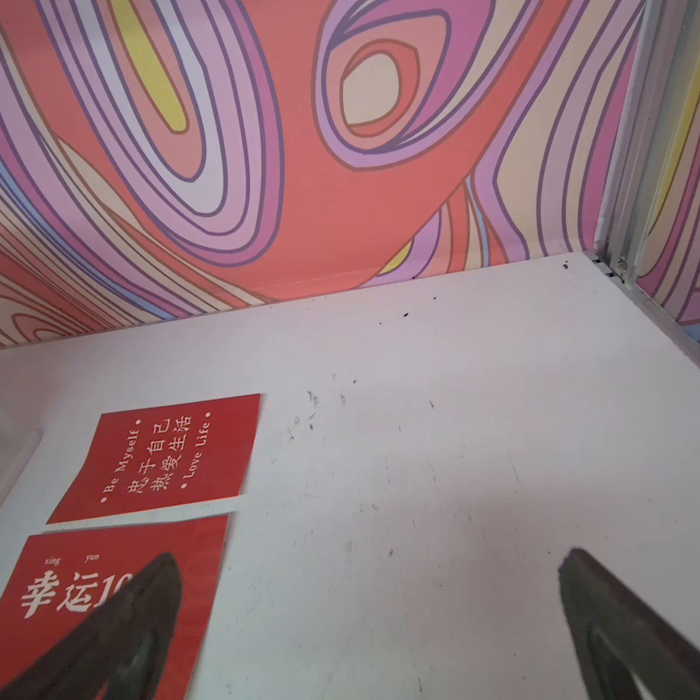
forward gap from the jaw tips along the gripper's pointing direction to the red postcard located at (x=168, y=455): 18.6 centimeters
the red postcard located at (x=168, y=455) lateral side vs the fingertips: left
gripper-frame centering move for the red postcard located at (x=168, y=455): 16.9 centimeters left / 12.7 centimeters down
